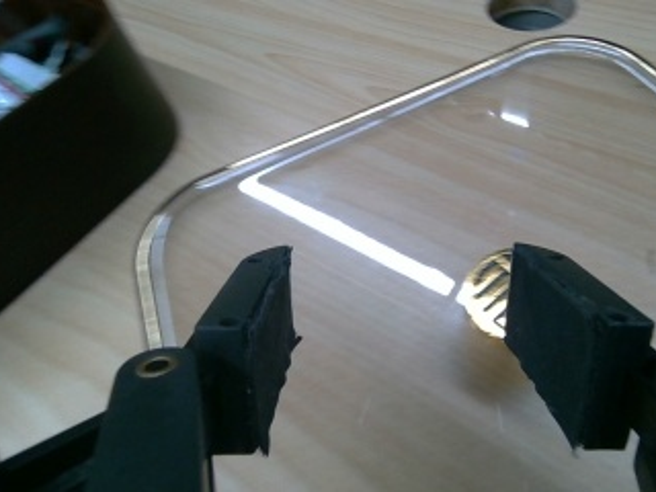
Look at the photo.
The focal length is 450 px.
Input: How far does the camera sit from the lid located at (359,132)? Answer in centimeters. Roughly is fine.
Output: That's 22 cm.
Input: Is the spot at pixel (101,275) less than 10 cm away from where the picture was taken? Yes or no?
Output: no
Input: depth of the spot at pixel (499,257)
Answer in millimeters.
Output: Maybe 125 mm.
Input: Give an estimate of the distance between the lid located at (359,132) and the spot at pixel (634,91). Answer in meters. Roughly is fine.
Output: That's roughly 0.13 m.
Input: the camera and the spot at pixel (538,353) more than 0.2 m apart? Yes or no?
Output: no
